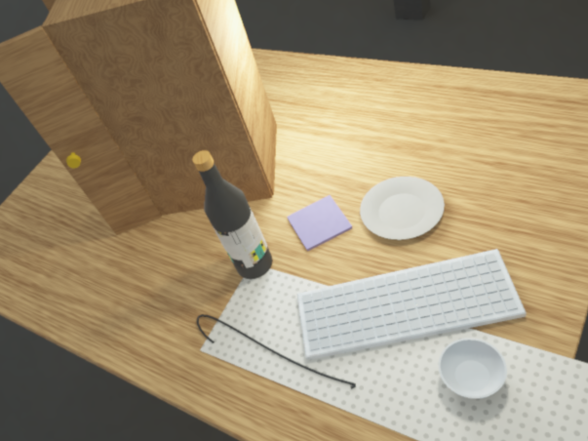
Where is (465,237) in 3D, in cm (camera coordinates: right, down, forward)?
(31.0, 3.1, 107.9)

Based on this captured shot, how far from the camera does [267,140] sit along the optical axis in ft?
4.181

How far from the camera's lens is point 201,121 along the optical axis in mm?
1090

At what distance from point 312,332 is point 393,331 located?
0.136 m

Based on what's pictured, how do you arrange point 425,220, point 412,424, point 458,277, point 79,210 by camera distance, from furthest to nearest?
point 79,210 > point 425,220 > point 458,277 > point 412,424

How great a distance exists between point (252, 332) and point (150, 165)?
0.406 meters

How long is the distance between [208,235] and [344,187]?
12.03 inches

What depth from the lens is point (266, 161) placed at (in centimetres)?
123.6

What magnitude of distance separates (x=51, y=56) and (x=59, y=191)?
21.97 inches

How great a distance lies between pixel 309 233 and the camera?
45.64 inches

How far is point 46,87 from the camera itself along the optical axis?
39.34 inches

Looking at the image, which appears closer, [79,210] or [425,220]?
[425,220]

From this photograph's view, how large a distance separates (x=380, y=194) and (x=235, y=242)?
12.72 inches

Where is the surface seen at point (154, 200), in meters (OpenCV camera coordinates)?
(-0.308, -0.044, 1.265)

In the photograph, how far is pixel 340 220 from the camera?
3.814ft

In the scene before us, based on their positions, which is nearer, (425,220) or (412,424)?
(412,424)

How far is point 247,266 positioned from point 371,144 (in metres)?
0.407

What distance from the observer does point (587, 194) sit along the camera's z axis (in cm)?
107.7

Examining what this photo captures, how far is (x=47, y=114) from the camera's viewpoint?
103.6 centimetres

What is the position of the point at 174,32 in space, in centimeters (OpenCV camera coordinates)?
(-19.7, -30.9, 94.3)

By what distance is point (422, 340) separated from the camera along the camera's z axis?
0.970m

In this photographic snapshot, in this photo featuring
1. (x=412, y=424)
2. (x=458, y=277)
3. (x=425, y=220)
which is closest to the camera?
(x=412, y=424)
